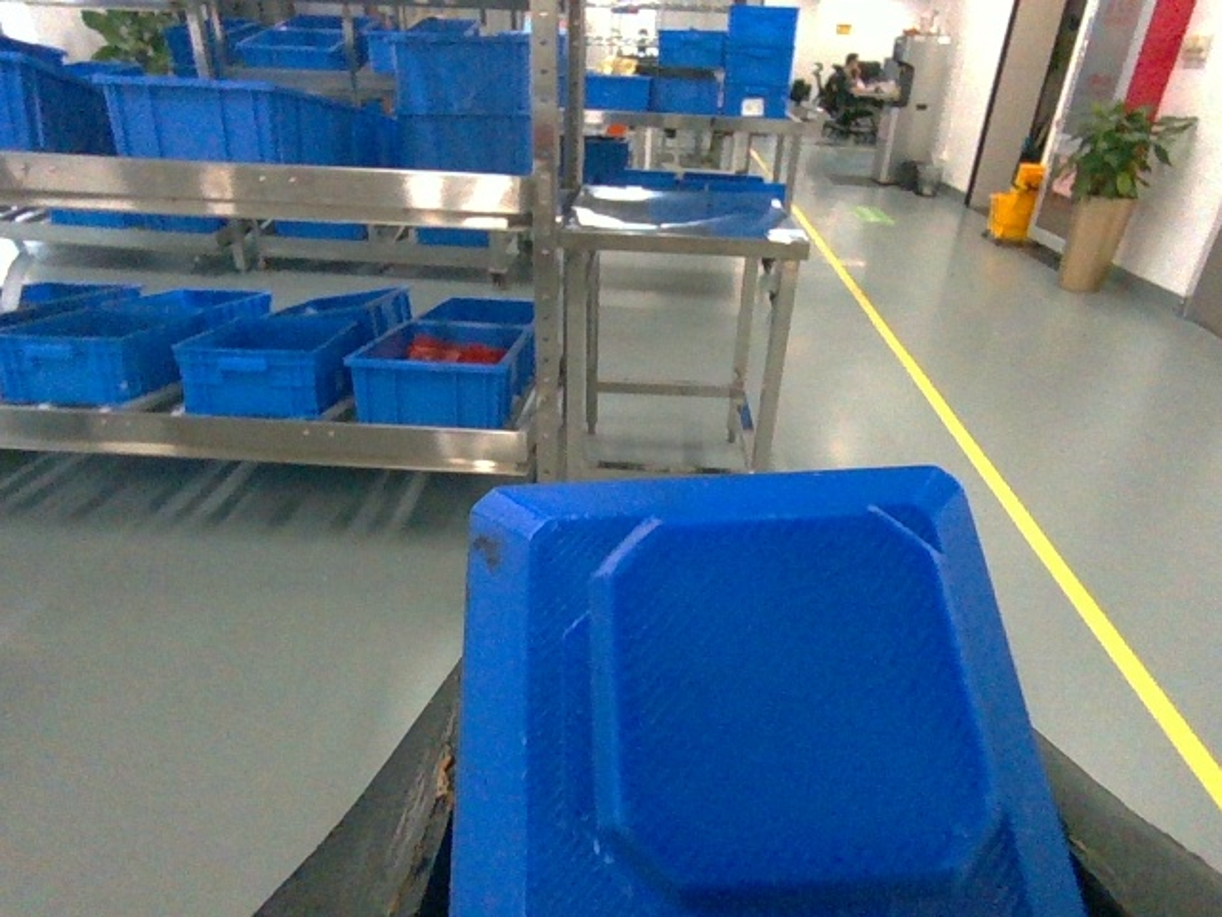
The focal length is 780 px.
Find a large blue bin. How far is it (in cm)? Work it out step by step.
Location: (745, 698)
Edges: (463, 692), (1020, 692)
Apparent span = 1020 − 463 = 557 px
True span ≈ 4.9 cm
Distance = focal length × true span / apparent span = 780 × 4.9 / 557 = 6.9 cm
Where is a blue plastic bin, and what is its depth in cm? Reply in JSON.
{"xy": [401, 390], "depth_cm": 170.2}
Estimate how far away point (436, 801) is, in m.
0.07
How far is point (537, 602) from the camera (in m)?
0.07
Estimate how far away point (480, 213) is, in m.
1.48
